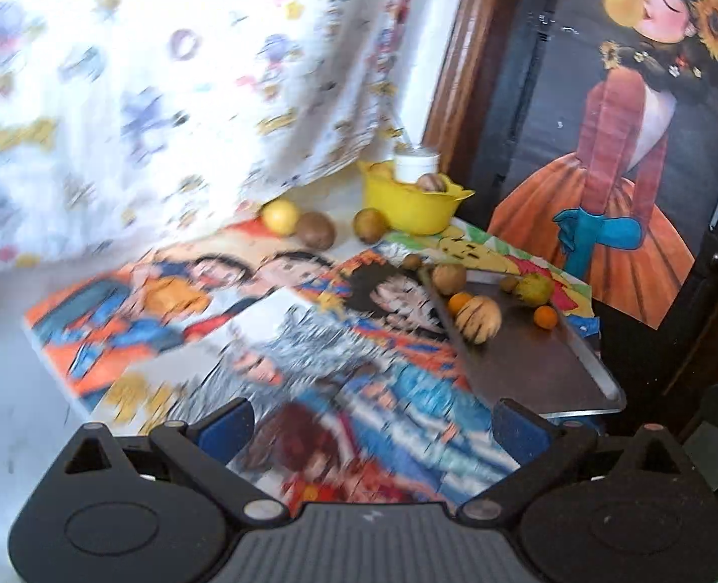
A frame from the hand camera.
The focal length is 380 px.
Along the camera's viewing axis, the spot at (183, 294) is 35.5 cm out.
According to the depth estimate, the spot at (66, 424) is 18.8 cm from the camera.
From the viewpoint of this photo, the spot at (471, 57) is 63.3 cm away.
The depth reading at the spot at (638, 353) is 85.6 cm.
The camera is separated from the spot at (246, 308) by 36.3 cm.
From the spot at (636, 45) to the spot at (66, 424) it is 121.8 cm.
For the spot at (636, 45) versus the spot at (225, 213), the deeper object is the spot at (636, 45).
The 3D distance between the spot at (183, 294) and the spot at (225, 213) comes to 12.7 cm.
